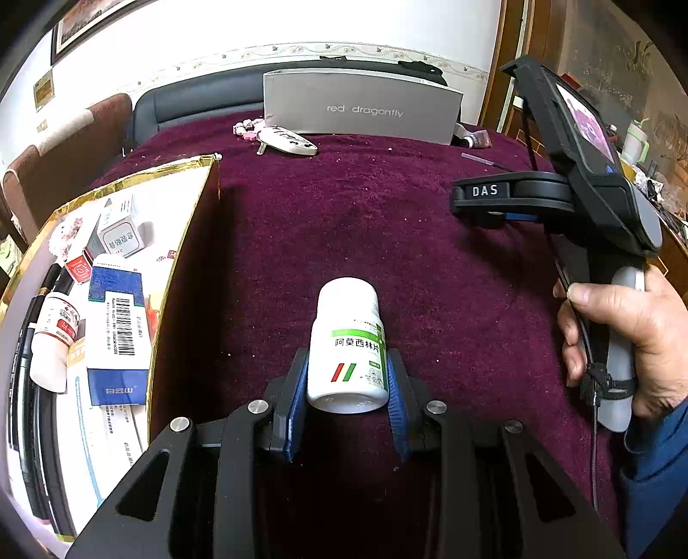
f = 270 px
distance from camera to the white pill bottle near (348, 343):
102 mm
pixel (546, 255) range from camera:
206 mm
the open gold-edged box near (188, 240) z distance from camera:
129 mm
